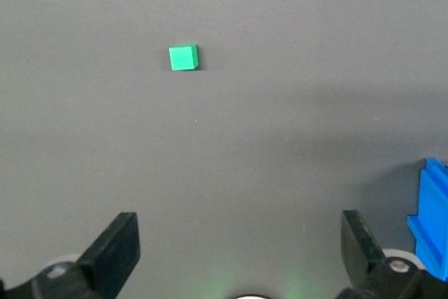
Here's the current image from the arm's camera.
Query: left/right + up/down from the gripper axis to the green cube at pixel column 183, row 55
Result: left: 11.3 cm; up: 10.4 cm
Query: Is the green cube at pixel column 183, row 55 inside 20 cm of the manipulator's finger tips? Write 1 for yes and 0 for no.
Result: 0
